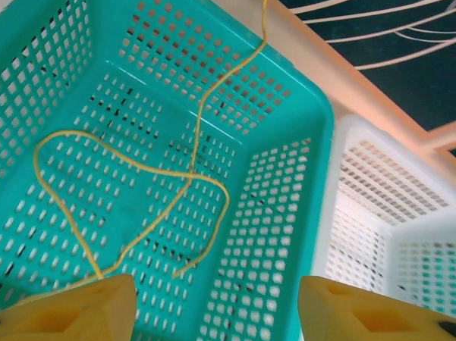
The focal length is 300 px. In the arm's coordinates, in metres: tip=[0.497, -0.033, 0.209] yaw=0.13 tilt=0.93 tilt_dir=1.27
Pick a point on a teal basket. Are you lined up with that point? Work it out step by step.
Teal basket: at (119, 69)
Going straight down, the gripper lands at: (101, 289)
Offset right in the picture ≈ -0.011 m, after correcting for the viewing angle (in raw pixels, the point is right of the landing spot)
Offset up in the picture ≈ 0.217 m
Picture right, in the arm's axes = (cos(yaw), sin(yaw)) = (cos(0.13), sin(0.13)) = (0.992, 0.130)
Picture up, in the arm's axes = (-sin(yaw), cos(yaw)) = (-0.130, 0.992)
Move = offset right * picture right + offset up * picture up = -0.011 * (0.992, 0.130) + 0.217 * (-0.130, 0.992) = (-0.039, 0.214) m
Target = tip + move = (0.497, -0.033) + (-0.039, 0.214) = (0.458, 0.181) m
Length of the move = sqrt((-0.039)^2 + 0.214^2) = 0.218 m
Lined up (within 0.02 m)? 0.218 >= 0.02, so no
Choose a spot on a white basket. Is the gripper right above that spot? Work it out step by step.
White basket: at (385, 242)
Going straight down, the gripper lands at: (101, 289)
Offset right in the picture ≈ 0.392 m
Offset up in the picture ≈ 0.067 m
Picture right, in the arm's axes = (cos(yaw), sin(yaw)) = (cos(0.13), sin(0.13)) = (0.992, 0.130)
Picture up, in the arm's axes = (-sin(yaw), cos(yaw)) = (-0.130, 0.992)
Move = offset right * picture right + offset up * picture up = 0.392 * (0.992, 0.130) + 0.067 * (-0.130, 0.992) = (0.380, 0.117) m
Target = tip + move = (0.497, -0.033) + (0.380, 0.117) = (0.877, 0.084) m
Length of the move = sqrt(0.380^2 + 0.117^2) = 0.398 m
Lined up (within 0.02 m)? 0.398 >= 0.02, so no
